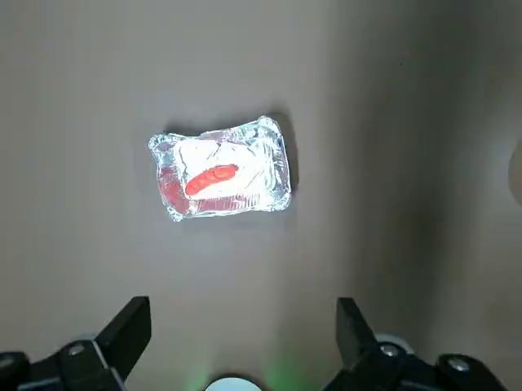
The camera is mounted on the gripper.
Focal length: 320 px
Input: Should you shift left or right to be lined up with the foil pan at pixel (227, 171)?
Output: left
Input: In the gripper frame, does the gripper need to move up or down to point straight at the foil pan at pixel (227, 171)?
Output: It's up in the gripper's frame.
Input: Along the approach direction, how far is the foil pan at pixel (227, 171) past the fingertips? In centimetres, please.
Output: 41.4 cm from the fingertips.
